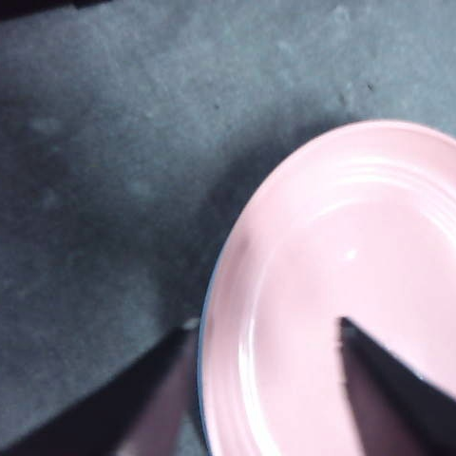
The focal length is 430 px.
Query: What's the along-axis gap between the gripper tips and the plate at pixel (267, 324)? Measure in cm. Digits only.
Result: 5.5
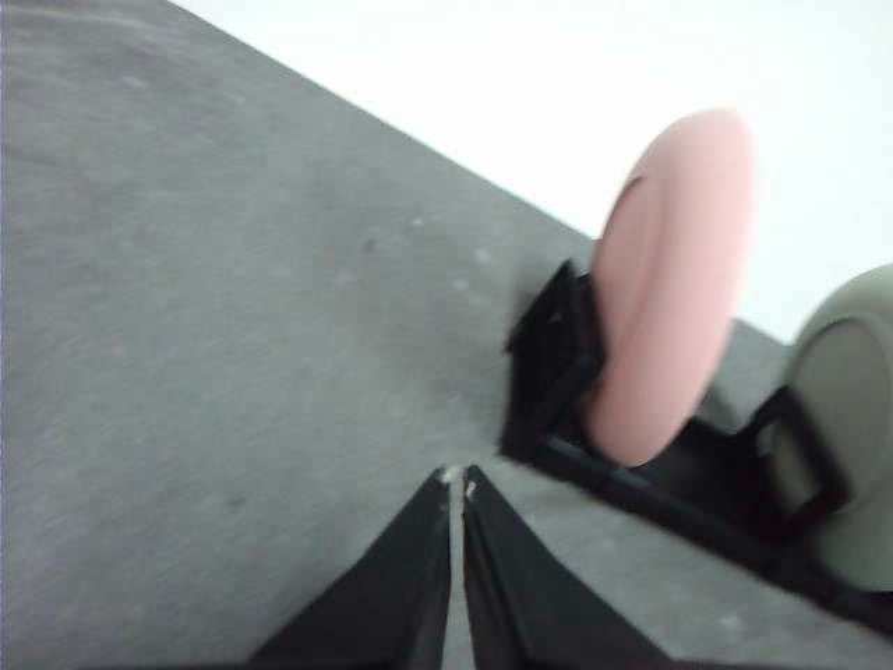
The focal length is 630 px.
Query: What's the along-axis gap between the gripper tips and the pink plate at pixel (677, 278)? Measure in cm. Digits only.
Result: 16.8
